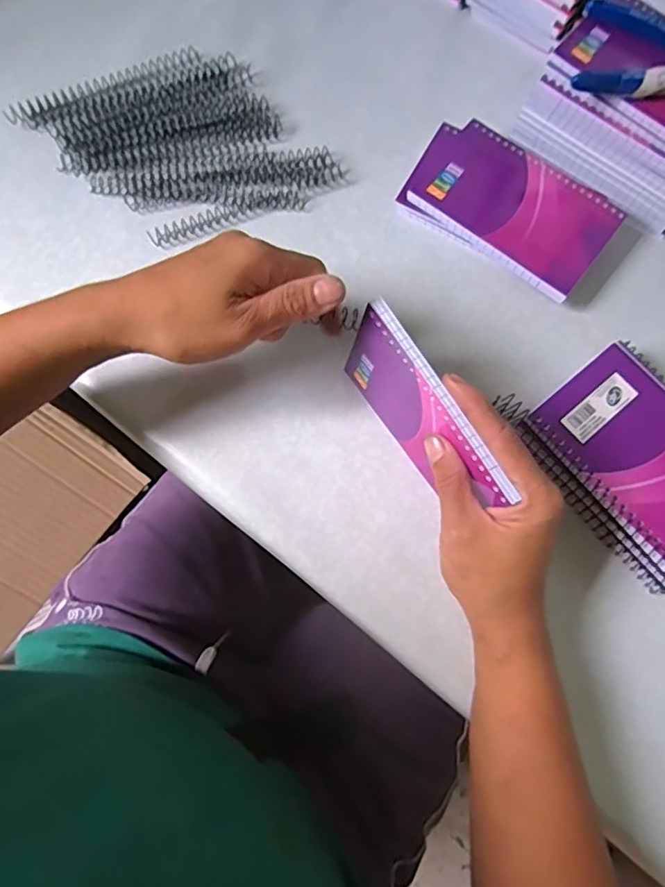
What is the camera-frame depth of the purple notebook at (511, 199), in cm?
37.7
